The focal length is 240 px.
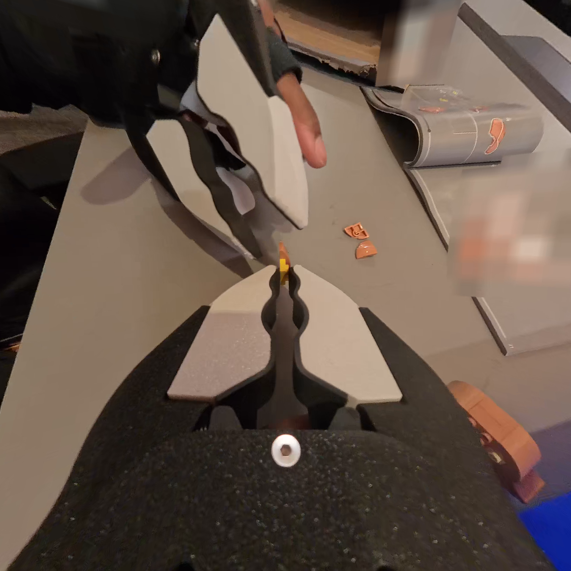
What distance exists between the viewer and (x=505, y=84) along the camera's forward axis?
34.4cm

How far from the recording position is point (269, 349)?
7.7cm

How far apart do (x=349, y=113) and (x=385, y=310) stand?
0.246 metres

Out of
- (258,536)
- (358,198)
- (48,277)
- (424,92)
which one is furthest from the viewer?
(424,92)

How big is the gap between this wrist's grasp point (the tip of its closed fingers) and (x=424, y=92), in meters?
0.340

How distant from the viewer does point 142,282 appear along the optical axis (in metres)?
0.176

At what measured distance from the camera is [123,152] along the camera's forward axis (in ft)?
0.753

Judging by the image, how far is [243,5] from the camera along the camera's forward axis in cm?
9.4

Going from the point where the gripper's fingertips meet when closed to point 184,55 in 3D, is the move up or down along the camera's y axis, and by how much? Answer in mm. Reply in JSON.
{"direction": "up", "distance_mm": 102}

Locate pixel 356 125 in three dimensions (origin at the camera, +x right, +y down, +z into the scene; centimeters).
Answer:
(8.1, -18.4, 27.6)

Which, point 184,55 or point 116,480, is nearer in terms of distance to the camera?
point 116,480

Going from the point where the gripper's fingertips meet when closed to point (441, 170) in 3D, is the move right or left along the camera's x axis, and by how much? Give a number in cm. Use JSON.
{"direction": "right", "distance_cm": 16.1}

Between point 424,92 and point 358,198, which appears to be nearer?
point 358,198

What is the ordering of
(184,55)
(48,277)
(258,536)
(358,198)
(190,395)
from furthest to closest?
1. (358,198)
2. (48,277)
3. (184,55)
4. (190,395)
5. (258,536)

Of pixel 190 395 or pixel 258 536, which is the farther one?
pixel 190 395

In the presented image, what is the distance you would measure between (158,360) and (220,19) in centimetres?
13.6

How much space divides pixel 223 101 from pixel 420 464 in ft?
0.476

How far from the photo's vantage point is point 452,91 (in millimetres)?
312

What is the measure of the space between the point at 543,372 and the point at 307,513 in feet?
0.735

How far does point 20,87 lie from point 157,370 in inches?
13.25

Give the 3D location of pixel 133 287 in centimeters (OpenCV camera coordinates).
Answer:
(-11.0, 0.2, 17.4)

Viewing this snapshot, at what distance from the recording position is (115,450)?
52 millimetres

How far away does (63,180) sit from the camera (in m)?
0.334

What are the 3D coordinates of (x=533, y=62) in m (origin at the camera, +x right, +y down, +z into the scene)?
(0.394, -0.354, 0.380)

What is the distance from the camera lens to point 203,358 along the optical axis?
0.242 feet

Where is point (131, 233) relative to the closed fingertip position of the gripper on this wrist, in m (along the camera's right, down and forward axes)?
(-0.124, -0.032, 0.049)

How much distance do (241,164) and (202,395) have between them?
173 mm
